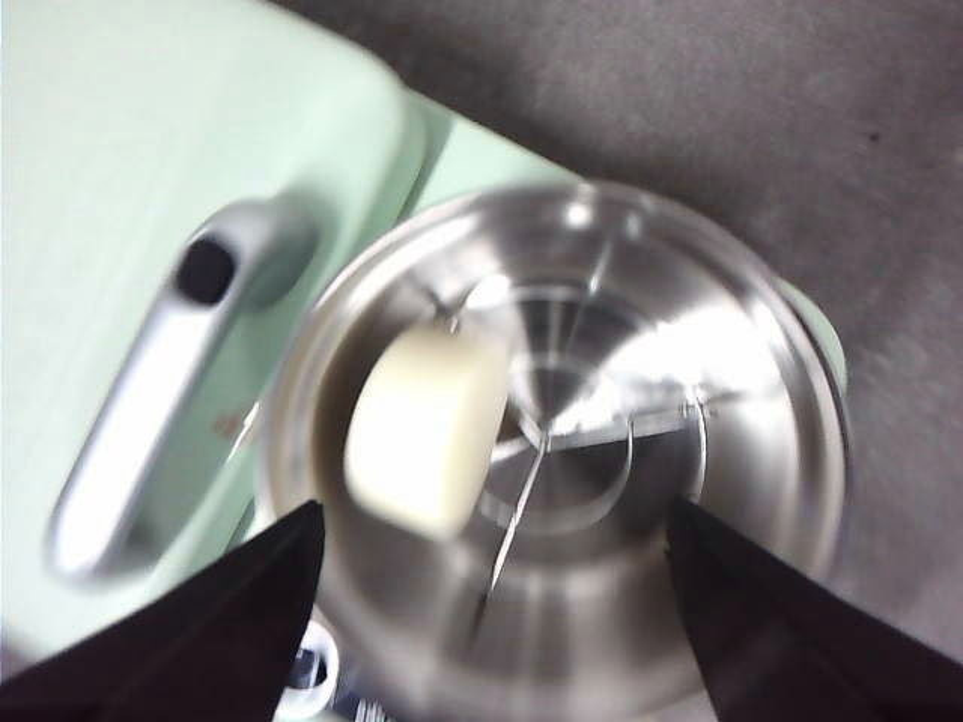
Would sliding the smooth block at (429, 409) a little leftward in the image bring it nearer to the chrome handle?

Yes

With only leftward moves allowed in the camera's view, which of the chrome handle or the smooth block at (429, 409) should be moved to close the gap between them?

The smooth block

